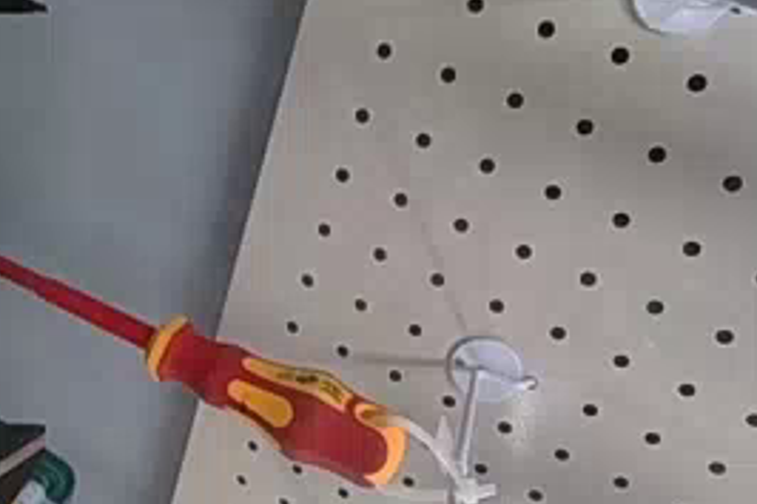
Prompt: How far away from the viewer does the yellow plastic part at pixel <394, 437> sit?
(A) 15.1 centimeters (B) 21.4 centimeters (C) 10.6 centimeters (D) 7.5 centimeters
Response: B

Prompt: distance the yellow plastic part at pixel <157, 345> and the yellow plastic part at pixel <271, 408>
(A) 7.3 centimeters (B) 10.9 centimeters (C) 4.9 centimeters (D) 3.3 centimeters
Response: C

